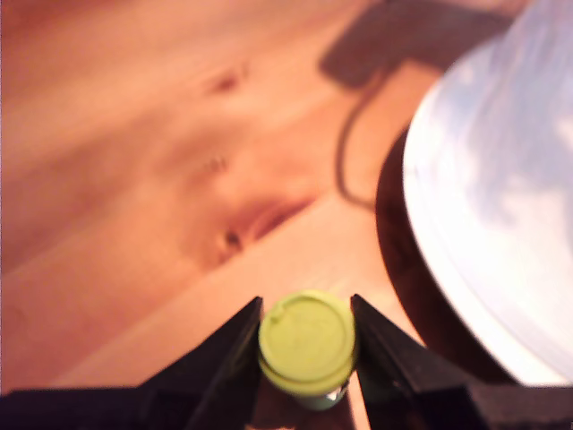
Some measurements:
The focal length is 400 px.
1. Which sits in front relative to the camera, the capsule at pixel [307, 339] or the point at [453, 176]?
The capsule at pixel [307, 339].
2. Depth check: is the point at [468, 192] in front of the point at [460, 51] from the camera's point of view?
Yes.
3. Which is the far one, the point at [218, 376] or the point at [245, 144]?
The point at [245, 144].
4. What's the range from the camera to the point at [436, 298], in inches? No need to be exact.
Roughly 6 inches.
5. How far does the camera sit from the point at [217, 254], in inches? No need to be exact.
Roughly 6 inches.
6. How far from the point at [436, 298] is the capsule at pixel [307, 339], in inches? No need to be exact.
Roughly 3 inches.
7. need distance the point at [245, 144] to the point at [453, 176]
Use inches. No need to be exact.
Roughly 4 inches.
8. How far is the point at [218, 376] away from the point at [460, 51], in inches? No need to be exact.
Roughly 9 inches.
